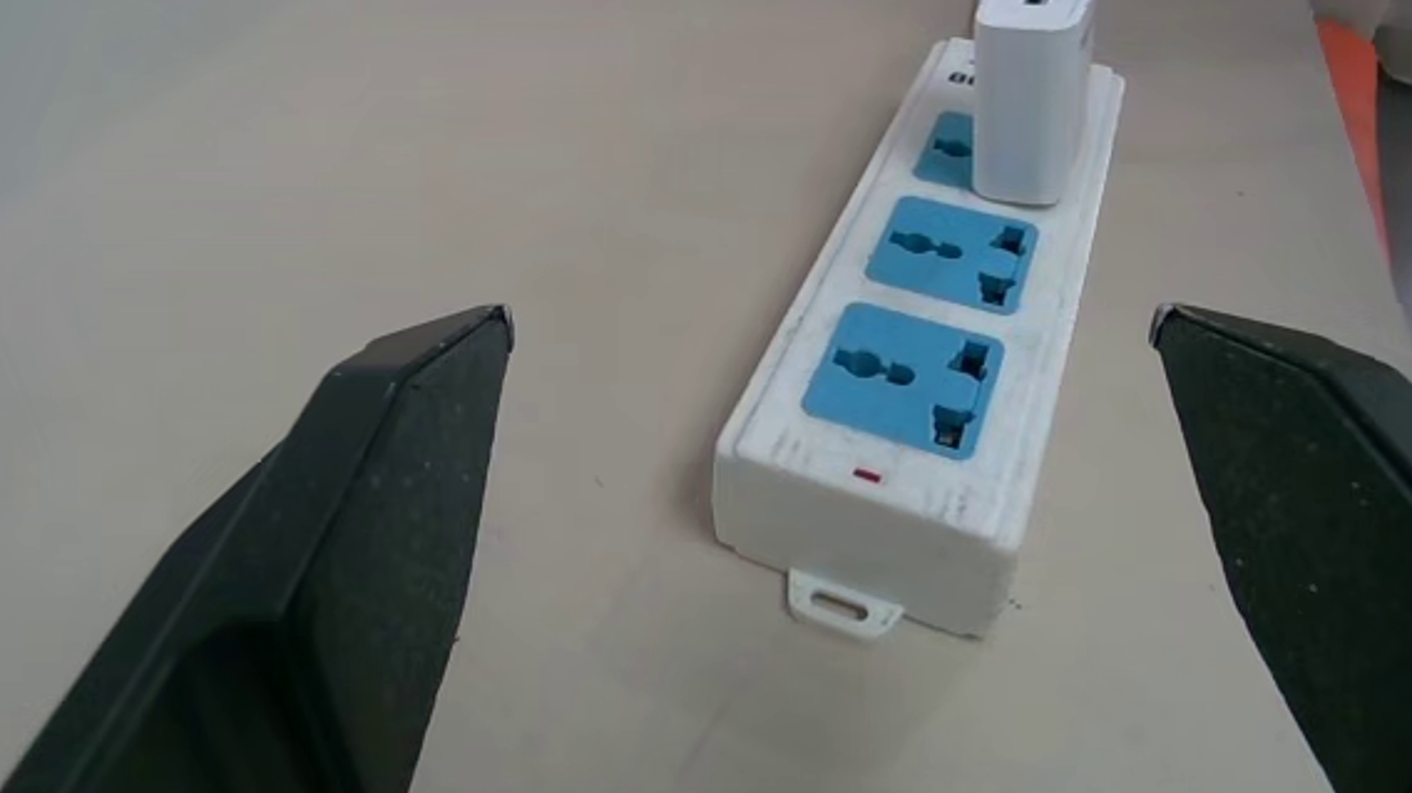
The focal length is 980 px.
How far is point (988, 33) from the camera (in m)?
0.21
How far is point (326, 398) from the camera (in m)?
0.07
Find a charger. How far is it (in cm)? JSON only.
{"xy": [1032, 16], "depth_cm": 20.8}
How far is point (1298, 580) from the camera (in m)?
0.08
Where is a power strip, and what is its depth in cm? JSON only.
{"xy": [883, 436], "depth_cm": 17.9}
